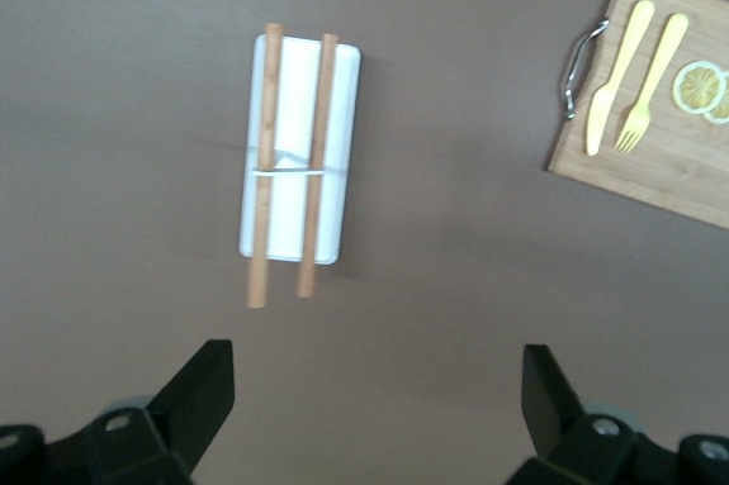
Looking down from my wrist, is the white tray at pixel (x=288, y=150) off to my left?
Yes

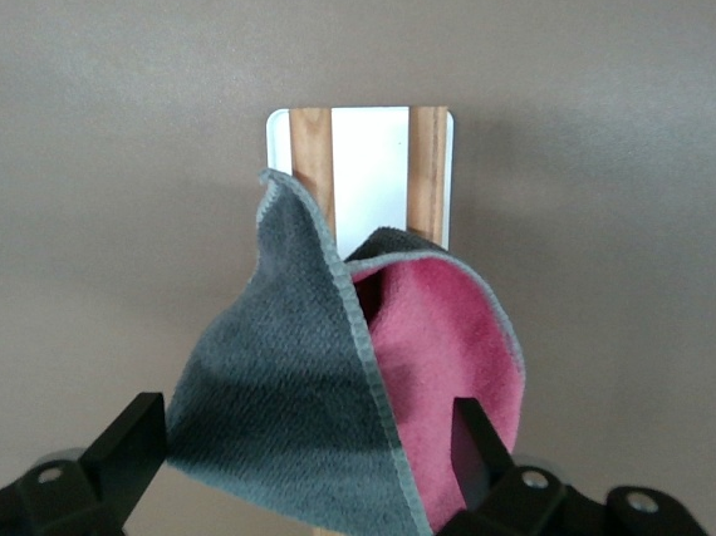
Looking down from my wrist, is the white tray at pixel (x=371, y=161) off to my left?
No

